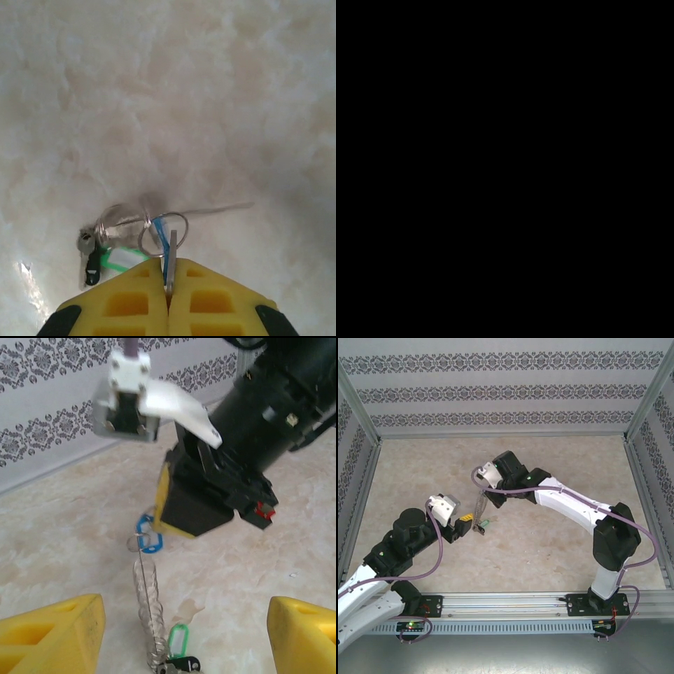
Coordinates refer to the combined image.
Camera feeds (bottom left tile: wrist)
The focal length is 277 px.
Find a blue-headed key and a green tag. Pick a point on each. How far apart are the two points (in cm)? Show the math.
Blue-headed key: at (149, 542), depth ~ 25.5 cm
Green tag: at (178, 640), depth ~ 33.2 cm
Gap across the image ~ 13.0 cm
Depth gap = 33.2 - 25.5 = 7.7 cm
Straight-line distance = sqrt(gap across the image**2 + depth gap**2) = sqrt(13.0**2 + 7.7**2) = 15.1 cm
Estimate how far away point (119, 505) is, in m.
0.514
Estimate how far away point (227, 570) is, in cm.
40.0
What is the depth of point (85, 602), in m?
0.084
